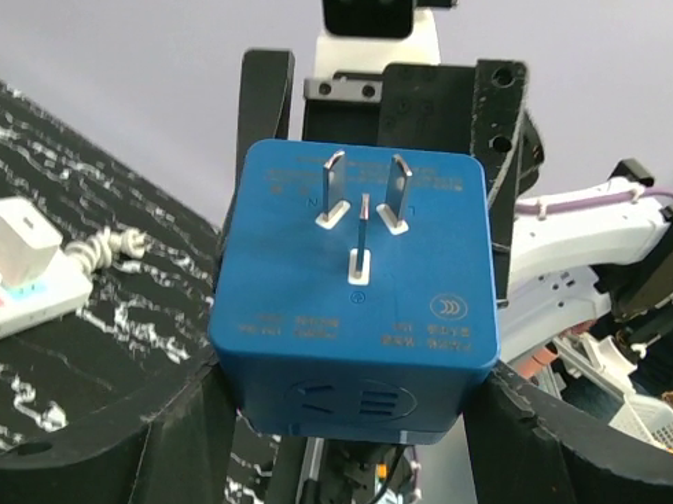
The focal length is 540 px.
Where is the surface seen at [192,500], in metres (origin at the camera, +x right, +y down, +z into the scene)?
(-0.028, 0.048, 0.101)

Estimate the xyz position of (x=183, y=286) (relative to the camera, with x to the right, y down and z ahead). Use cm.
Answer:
(-18.3, 4.2, 65.0)

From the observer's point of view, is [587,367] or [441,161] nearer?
[441,161]

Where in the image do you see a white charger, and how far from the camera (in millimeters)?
(24,236), 442 millimeters

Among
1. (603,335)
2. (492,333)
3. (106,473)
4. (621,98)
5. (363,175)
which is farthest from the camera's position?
(603,335)

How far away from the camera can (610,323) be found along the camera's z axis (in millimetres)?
1392

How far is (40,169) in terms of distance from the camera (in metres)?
0.645

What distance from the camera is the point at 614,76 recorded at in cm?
69.7

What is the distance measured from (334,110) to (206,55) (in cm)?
54.9

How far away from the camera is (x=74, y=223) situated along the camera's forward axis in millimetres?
615

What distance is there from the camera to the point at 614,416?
1.090 meters

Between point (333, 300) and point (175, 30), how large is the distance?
713 mm

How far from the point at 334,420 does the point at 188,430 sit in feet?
0.155

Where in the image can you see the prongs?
(360, 208)

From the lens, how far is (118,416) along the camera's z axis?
3.50 inches

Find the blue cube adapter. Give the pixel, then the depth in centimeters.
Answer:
(356,283), 11.4 centimeters

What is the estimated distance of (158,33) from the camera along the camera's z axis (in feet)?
2.388

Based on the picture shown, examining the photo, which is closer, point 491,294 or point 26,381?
point 491,294

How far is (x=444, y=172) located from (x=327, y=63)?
0.147m

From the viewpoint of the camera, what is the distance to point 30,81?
750 mm
